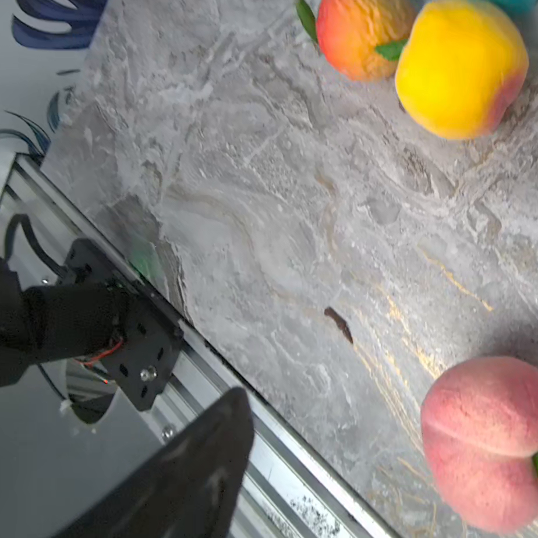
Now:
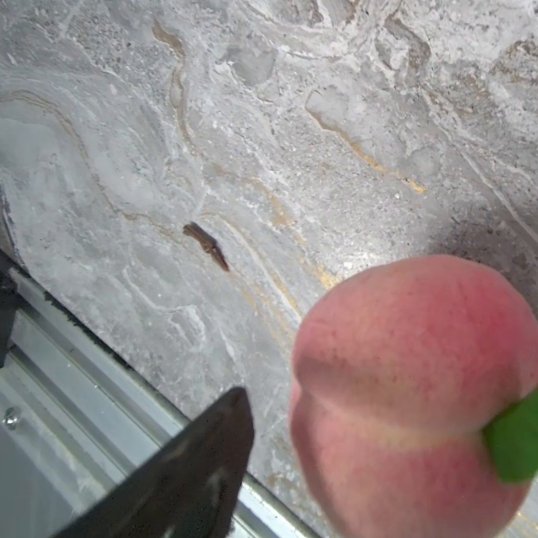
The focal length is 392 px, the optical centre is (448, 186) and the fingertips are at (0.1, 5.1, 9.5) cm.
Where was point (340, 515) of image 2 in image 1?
[460, 492]
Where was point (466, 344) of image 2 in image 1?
[527, 410]
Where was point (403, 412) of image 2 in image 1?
[497, 440]
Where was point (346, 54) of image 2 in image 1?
[447, 216]
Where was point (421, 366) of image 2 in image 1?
[507, 418]
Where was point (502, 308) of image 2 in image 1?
out of view
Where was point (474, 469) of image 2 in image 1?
[530, 473]
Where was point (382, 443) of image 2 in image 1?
[486, 455]
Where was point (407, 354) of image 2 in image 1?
[499, 411]
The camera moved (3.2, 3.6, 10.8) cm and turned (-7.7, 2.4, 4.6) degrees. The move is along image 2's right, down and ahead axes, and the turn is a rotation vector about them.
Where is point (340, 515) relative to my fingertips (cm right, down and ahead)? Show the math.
Same point in image 1: (460, 492)
Lens distortion: small
Corrected for the turn = (460, 492) rotated by (7.7, -2.4, -4.6) degrees = (464, 413)
Shift in x = 464 - 340 = 124 px
Pixels from centre = 464 - 448 = 16 px
Depth = (focal length * move right - pixels from centre * move ahead) / shift = (392 * 3.2 - 16 * 10.8) / 124 = (1254.4 - 172.8) / 124 = 1081.6 / 124 = 8.7 cm
Right of the camera ~ -2.4 cm
Down from the camera ~ 6.8 cm
From the fingertips = (right, down, depth) - fingertips = (-2.4, 6.8, 8.7) - (0.1, 5.1, 9.5) = (-2.5, 1.7, -0.8) cm
Would the fingertips close on that exact spot? maybe
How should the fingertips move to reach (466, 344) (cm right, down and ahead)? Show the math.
Same point in image 1: (527, 410)
Lens distortion: small
Corrected for the turn = (527, 410) rotated by (7.7, -2.4, -4.6) degrees = (520, 338)
Shift in x = 520 - 466 = 54 px
Pixels from centre = 520 - 448 = 72 px
Depth = (focal length * move right - pixels from centre * move ahead) / shift = (392 * 3.2 - 72 * 10.8) / 54 = (1254.4 - 777.6) / 54 = 476.8 / 54 = 8.8 cm
Right of the camera ~ 0.4 cm
Down from the camera ~ 3.3 cm
From the fingertips = (right, down, depth) - fingertips = (0.4, 3.3, 8.8) - (0.1, 5.1, 9.5) = (0.3, -1.8, -0.7) cm
Would the fingertips close on that exact spot? no
